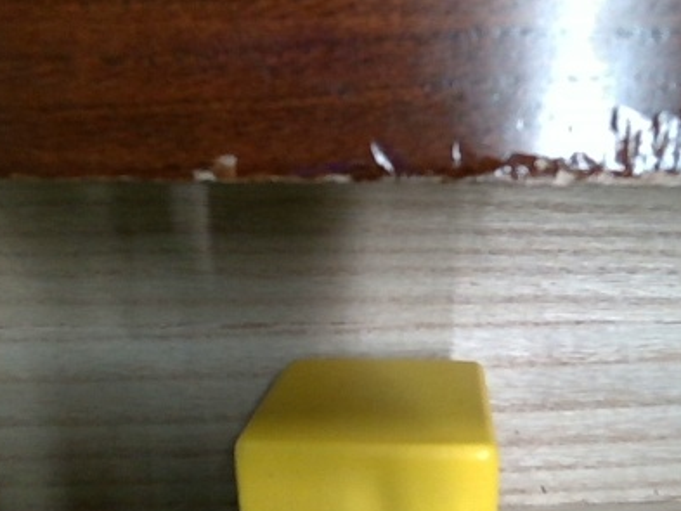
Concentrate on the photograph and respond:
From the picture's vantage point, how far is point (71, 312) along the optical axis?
0.622 ft

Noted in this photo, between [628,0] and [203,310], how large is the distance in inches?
5.30

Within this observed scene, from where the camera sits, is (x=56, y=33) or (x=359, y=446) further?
(x=359, y=446)

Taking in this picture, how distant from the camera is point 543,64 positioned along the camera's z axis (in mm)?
90

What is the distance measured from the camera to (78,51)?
9.3 cm

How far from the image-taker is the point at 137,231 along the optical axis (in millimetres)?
187

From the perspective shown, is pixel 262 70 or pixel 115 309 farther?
pixel 115 309

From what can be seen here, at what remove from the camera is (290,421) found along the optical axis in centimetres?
13.7

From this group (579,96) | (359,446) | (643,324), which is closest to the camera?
(579,96)

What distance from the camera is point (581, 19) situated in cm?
8.9

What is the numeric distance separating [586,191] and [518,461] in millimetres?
80

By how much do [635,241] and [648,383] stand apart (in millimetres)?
42

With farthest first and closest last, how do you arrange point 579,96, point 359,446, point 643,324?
1. point 643,324
2. point 359,446
3. point 579,96

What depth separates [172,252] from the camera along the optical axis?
0.187 meters

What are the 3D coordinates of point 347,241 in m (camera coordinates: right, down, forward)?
(0.002, -0.004, 0.185)

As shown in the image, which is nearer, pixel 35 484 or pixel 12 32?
pixel 12 32

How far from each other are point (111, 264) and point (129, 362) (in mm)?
27

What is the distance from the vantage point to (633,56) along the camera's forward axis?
89 mm

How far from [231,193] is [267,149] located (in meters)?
0.093

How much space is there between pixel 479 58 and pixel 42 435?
0.164 m

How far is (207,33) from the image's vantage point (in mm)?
92

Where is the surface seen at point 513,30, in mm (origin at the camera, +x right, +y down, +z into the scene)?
(23, -30, 90)

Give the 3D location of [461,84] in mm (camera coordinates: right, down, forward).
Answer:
(16, -23, 91)
